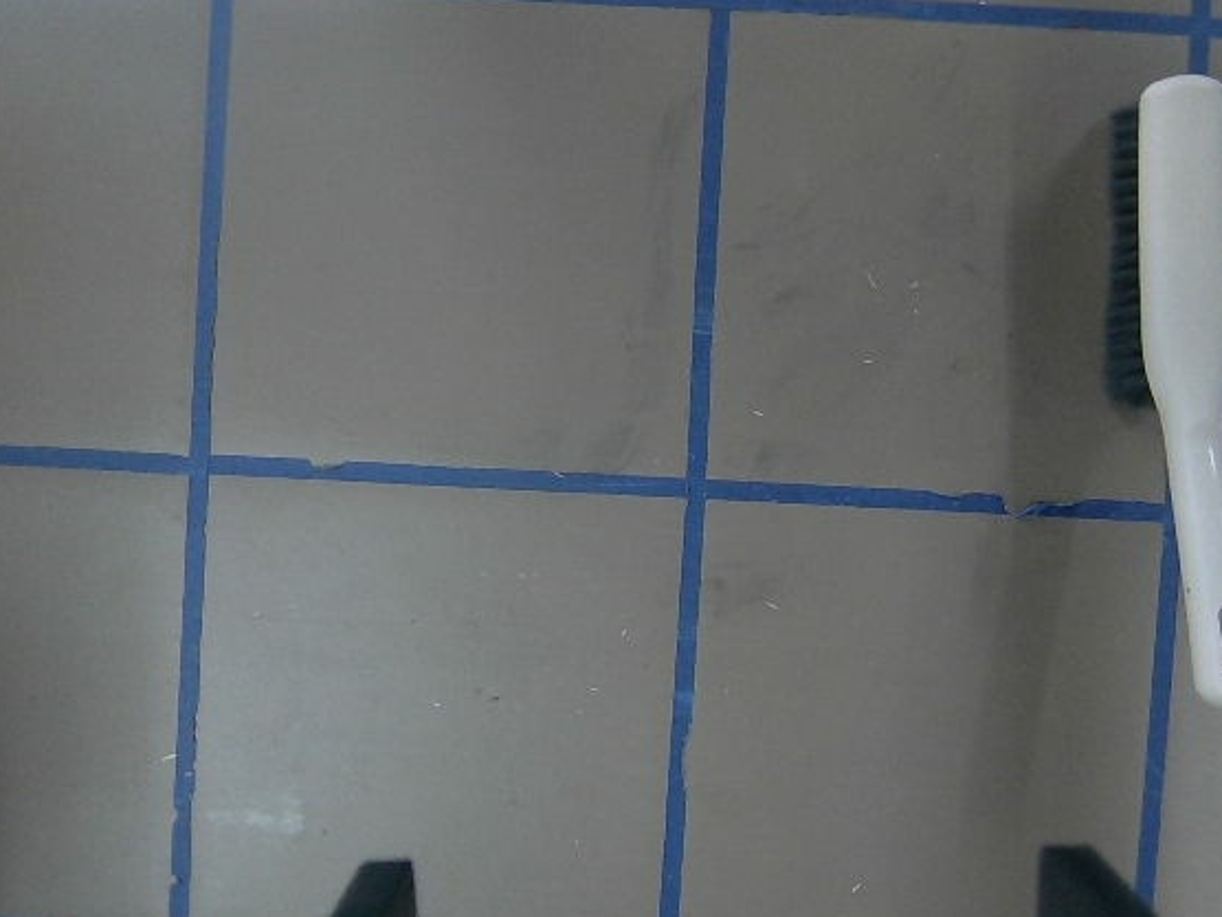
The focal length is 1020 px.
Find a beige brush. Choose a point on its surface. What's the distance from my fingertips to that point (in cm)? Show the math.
Where the fingertips would meet: pixel (719, 877), depth ~ 16.0 cm
Beige brush: pixel (1185, 308), depth ~ 44.8 cm
Ahead = object depth - fingertip depth = 44.8 - 16.0 = 28.8 cm
Right of the fingertips ~ 22.7 cm
Down from the fingertips ~ -14.6 cm
Total distance = sqrt(ahead**2 + right**2 + down**2) = sqrt(28.8**2 + 22.7**2 + (-14.6)**2) = 39.5 cm
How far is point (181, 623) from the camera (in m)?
0.503
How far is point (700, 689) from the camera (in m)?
0.506
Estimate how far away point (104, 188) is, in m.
0.493
